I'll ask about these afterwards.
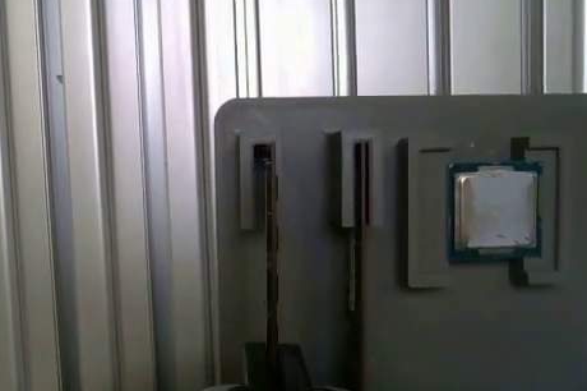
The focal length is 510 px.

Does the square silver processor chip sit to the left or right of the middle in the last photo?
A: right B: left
A
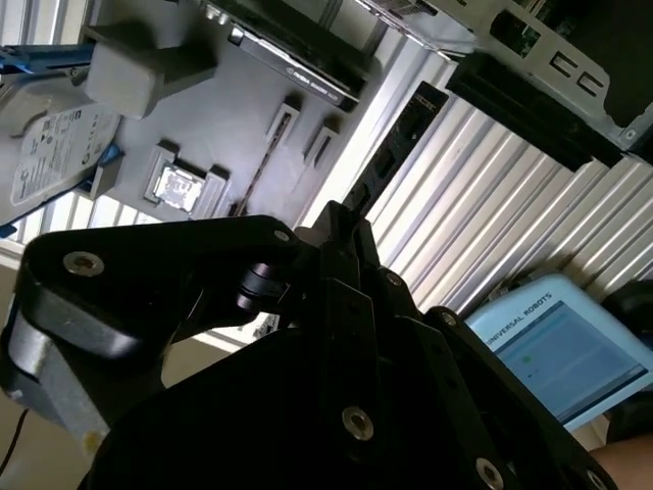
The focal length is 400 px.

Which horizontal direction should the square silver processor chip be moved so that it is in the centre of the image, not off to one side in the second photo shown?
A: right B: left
A
